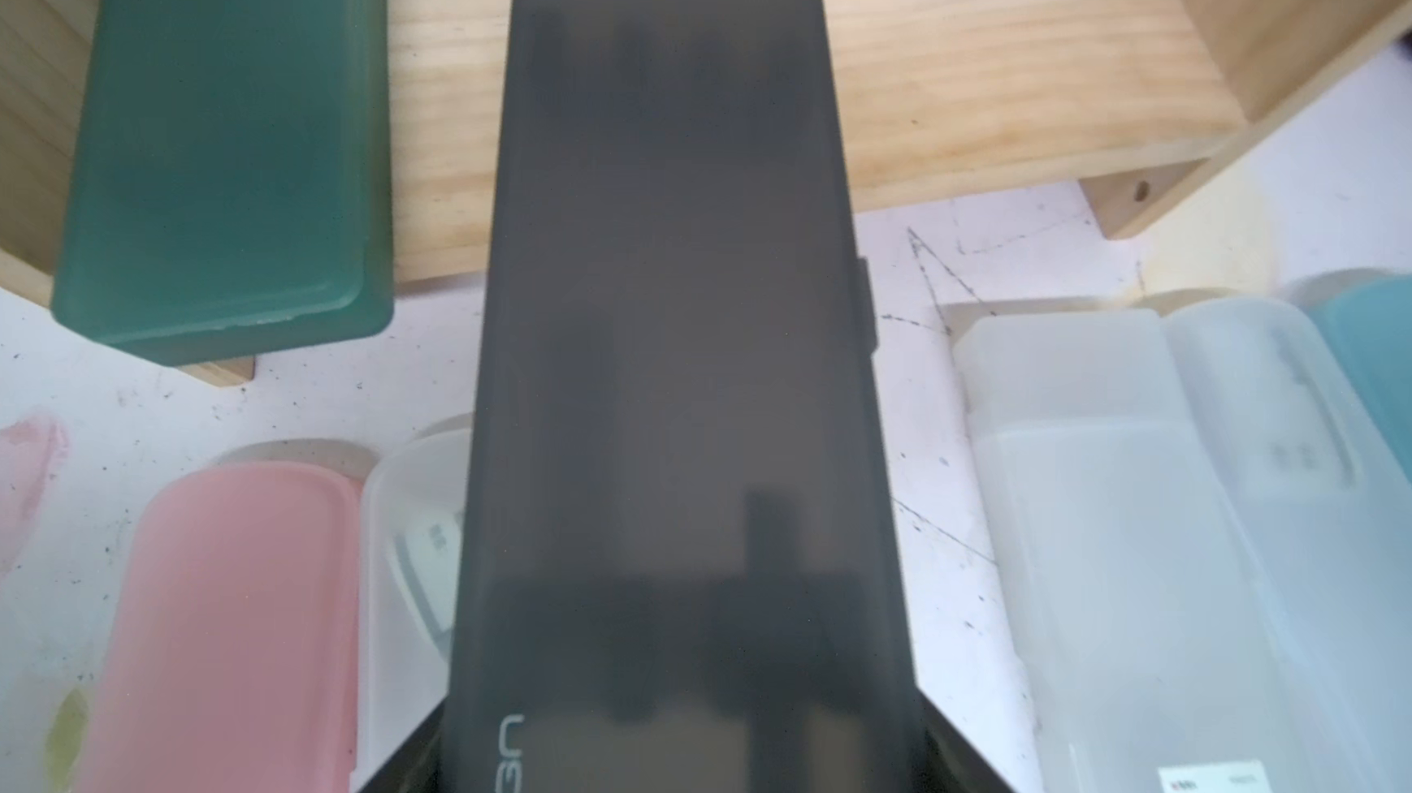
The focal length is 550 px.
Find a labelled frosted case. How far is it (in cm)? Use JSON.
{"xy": [1127, 573], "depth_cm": 18.5}
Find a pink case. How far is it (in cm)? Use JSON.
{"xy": [217, 756], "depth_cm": 16.6}
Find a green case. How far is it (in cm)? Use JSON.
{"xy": [228, 228], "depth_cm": 13.6}
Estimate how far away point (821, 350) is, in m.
0.096
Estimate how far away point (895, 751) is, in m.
0.075
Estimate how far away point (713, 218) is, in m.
0.103
